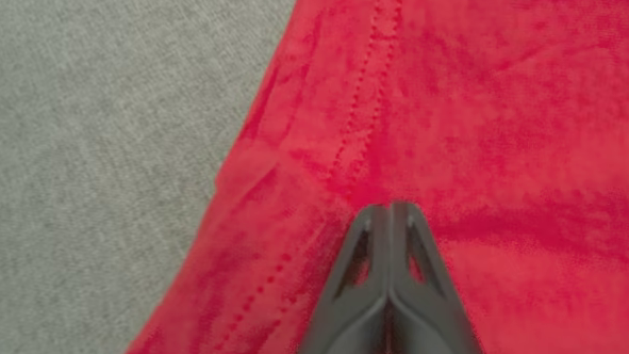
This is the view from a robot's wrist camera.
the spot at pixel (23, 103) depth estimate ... 17.5 cm
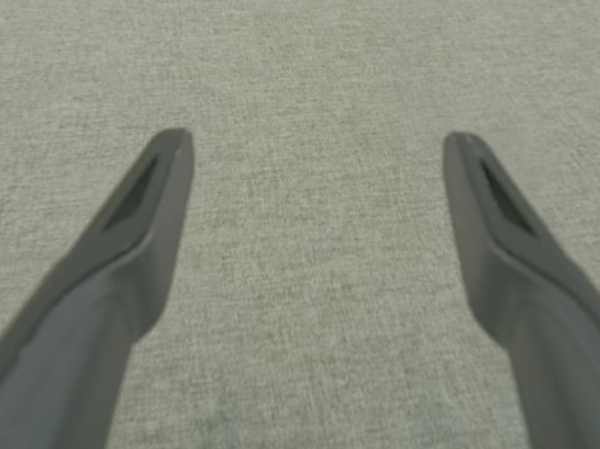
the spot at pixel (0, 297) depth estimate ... 16.8 cm
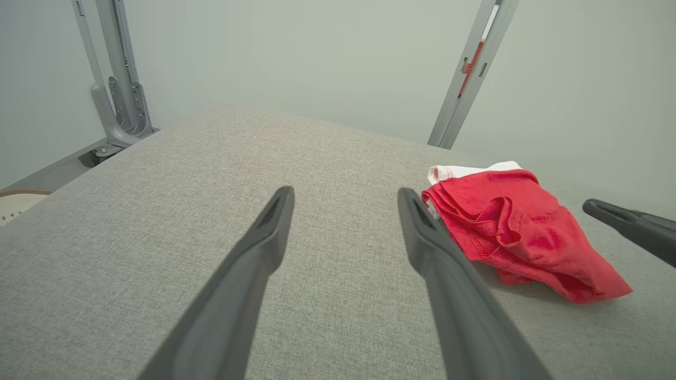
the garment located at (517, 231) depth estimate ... 21.2 cm
